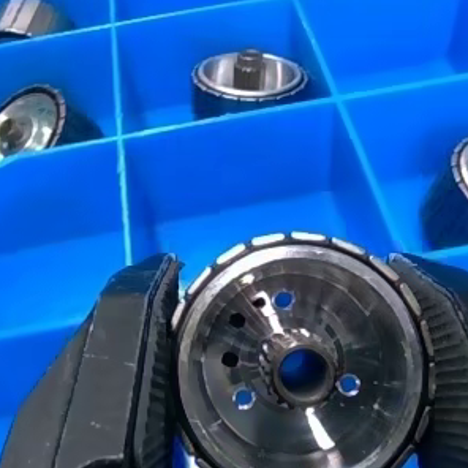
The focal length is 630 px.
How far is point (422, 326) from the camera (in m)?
0.08
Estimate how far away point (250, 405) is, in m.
0.08
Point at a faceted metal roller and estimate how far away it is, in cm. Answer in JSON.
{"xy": [305, 369], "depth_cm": 8.4}
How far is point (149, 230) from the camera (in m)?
0.15
